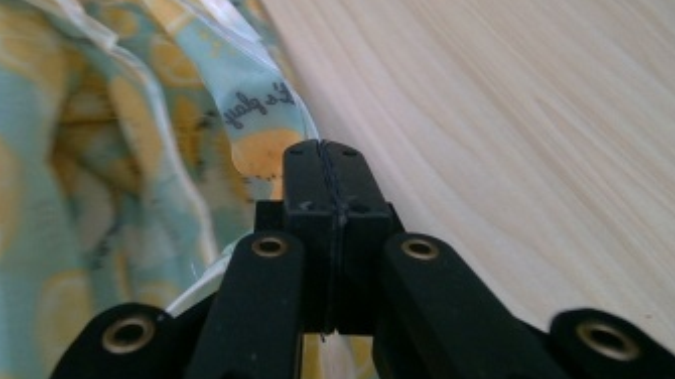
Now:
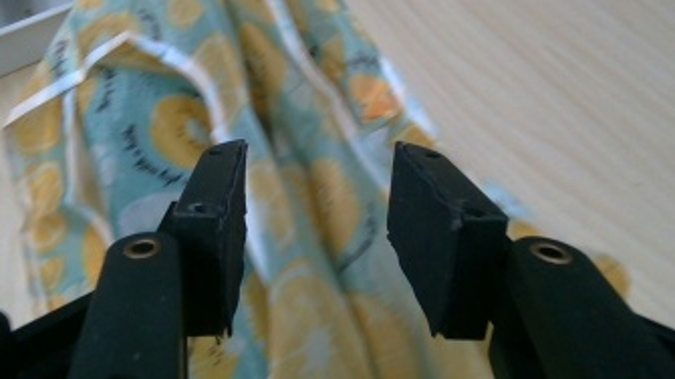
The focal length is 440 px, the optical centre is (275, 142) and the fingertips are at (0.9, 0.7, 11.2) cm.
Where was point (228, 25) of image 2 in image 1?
[42, 101]
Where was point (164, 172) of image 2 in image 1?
out of view
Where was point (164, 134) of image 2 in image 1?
out of view
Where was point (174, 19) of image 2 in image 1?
out of view
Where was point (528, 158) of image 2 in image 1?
[497, 266]
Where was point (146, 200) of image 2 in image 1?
out of view
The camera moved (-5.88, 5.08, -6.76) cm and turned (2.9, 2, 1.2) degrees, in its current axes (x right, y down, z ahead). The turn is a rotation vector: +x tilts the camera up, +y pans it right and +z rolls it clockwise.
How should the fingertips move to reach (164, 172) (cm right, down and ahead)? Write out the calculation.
Same point in image 1: out of view, so can't triangulate
Depth ~ 19.1 cm
Right of the camera = (x - centre x) * depth / focal length = (164 - 275) * 19.1 / 440 = -4.8 cm
Down from the camera = (y - centre y) * depth / focal length = (172 - 142) * 19.1 / 440 = 1.3 cm
Offset = (right, down, depth) - fingertips = (-4.8, 1.3, 19.1) - (0.9, 0.7, 11.2) = (-5.7, 0.6, 7.9) cm
Between the fingers? no
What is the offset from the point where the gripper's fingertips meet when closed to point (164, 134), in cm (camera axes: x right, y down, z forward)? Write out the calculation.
Same point in image 1: out of view, so can't triangulate
Depth ~ 20.1 cm
Right of the camera = (x - centre x) * depth / focal length = (164 - 275) * 20.1 / 440 = -5.1 cm
Down from the camera = (y - centre y) * depth / focal length = (134 - 142) * 20.1 / 440 = -0.4 cm
Offset = (right, down, depth) - fingertips = (-5.1, -0.4, 20.1) - (0.9, 0.7, 11.2) = (-6.0, -1.1, 8.9) cm
Between the fingers? no
